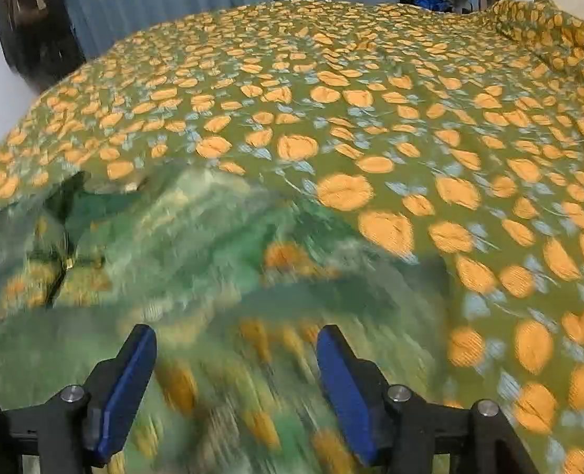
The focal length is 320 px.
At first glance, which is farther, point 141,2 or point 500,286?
point 141,2

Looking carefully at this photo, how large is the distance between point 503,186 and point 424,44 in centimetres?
59.9

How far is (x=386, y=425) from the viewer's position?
0.069m

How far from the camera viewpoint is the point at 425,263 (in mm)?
230

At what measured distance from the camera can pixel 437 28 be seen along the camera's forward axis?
0.829 metres

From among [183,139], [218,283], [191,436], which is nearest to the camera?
[191,436]

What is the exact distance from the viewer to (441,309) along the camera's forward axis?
0.619ft

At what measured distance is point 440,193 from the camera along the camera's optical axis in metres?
0.303

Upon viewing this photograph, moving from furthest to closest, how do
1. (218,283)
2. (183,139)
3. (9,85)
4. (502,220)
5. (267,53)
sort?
1. (9,85)
2. (267,53)
3. (183,139)
4. (502,220)
5. (218,283)

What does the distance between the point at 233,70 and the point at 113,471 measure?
0.658m

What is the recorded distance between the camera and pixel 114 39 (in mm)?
1786

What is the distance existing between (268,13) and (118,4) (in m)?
1.469

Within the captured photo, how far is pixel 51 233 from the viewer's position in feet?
0.860

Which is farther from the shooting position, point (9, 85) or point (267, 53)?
point (9, 85)

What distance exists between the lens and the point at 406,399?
0.074 metres

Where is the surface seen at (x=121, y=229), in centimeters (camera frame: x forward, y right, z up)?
(25.8, -15.0, 0.7)

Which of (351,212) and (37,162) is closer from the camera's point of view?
(351,212)

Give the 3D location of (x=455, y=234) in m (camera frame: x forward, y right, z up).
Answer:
(0.265, 0.148, 0.003)

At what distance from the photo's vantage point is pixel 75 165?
0.402m

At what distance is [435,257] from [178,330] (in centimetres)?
19.7

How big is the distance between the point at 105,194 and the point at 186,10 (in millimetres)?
2057

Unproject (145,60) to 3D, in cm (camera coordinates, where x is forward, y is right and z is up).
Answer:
(75.6, -39.9, 51.4)

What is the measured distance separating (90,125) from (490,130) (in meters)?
0.695
